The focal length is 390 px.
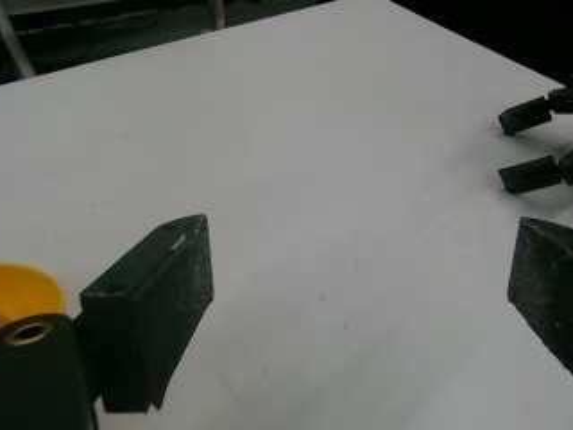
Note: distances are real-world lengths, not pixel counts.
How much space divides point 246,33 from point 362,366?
38.1 cm

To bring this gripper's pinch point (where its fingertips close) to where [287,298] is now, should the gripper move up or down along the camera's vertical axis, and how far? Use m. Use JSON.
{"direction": "down", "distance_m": 0.041}

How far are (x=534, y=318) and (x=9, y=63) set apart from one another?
1931 mm

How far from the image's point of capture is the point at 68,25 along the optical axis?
1.79 m

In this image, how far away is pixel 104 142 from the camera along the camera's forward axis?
31.0 cm

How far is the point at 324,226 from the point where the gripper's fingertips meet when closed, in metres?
0.15

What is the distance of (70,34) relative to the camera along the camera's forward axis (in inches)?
68.35

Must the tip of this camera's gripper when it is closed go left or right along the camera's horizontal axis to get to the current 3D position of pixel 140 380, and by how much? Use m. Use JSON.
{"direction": "left", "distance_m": 0.045}

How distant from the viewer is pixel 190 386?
196 mm

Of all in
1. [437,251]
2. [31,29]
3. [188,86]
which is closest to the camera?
[437,251]

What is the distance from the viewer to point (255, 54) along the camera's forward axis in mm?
412

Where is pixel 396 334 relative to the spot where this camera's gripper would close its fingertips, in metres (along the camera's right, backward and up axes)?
(0.043, -0.104, -0.060)

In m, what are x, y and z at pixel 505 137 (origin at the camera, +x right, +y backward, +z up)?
(0.203, -0.342, 0.072)

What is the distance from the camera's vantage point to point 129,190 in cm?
27.9

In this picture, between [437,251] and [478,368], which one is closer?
[478,368]

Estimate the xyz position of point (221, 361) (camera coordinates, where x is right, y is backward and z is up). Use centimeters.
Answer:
(-3.3, -20.4, -7.5)

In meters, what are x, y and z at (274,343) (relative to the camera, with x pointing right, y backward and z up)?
(-0.006, -0.211, -0.069)

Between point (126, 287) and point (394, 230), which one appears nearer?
point (126, 287)

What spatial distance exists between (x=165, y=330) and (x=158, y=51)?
39.3cm

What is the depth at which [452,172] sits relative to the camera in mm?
306

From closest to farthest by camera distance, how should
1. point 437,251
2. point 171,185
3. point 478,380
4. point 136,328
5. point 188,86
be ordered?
point 136,328 < point 478,380 < point 437,251 < point 171,185 < point 188,86

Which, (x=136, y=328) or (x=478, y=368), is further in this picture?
(x=478, y=368)

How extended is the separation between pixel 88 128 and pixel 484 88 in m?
0.38

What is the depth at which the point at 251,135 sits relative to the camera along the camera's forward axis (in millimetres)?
324

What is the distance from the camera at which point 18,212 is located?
0.865ft

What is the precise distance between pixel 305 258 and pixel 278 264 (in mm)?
17

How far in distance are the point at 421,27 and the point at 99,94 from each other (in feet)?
1.27
